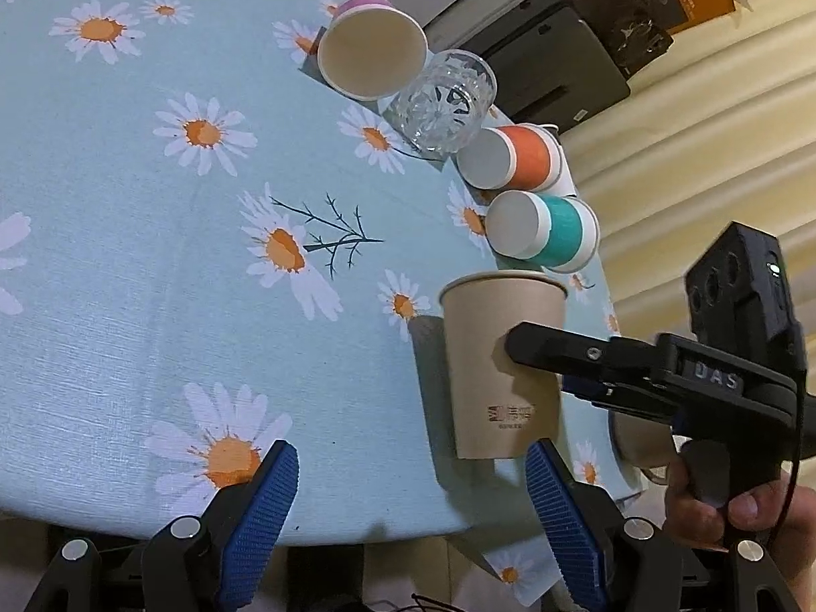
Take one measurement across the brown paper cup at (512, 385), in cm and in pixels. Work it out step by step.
Actual size ≈ 8.7 cm
Opposite edges: (500, 271), (520, 456)
Size in pixels = √((520 - 500)² + (456 - 271)²) = 186 px
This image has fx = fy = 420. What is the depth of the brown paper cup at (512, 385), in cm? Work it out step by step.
Depth = focal length · actual size / size in pixels = 420 · 8.7 / 186 = 19.6 cm
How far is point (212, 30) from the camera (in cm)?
18.4
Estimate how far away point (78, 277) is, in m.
0.110
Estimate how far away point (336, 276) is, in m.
0.201
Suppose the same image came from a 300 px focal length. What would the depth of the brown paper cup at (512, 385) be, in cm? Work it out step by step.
Depth = focal length · actual size / size in pixels = 300 · 8.7 / 186 = 14.0 cm
